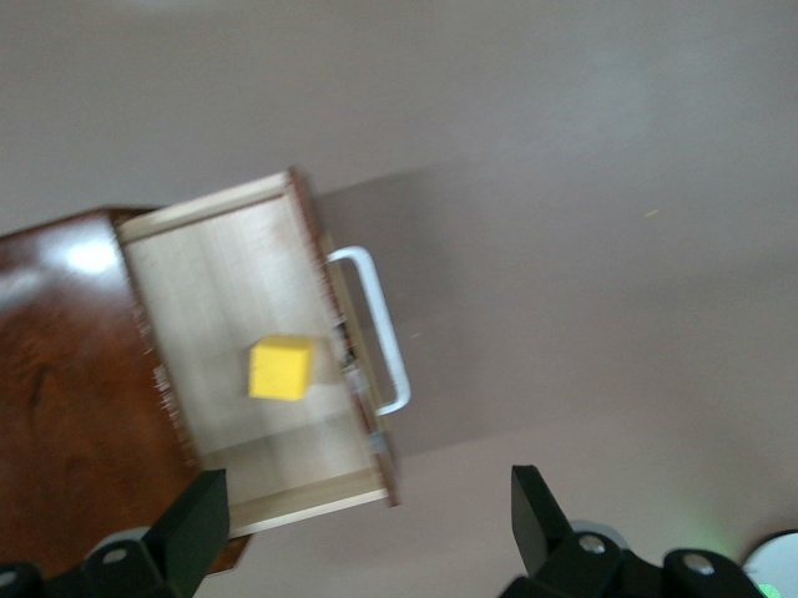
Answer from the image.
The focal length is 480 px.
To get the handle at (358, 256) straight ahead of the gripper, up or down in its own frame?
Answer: Up
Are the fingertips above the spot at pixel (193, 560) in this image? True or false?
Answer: True
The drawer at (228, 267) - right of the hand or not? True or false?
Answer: False
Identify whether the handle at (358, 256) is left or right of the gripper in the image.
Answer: Left
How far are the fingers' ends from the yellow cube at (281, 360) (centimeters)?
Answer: 29.9 centimeters
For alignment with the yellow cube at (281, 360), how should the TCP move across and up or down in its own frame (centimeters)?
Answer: Left 9.8 centimeters, down 2.8 centimeters
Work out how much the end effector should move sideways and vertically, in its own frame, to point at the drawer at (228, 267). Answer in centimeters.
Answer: Left 15.8 centimeters, up 5.6 centimeters
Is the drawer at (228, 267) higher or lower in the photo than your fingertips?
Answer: Higher
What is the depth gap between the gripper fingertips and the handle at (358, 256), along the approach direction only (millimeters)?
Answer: 298 millimeters
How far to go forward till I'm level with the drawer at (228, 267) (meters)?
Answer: 0.323 meters
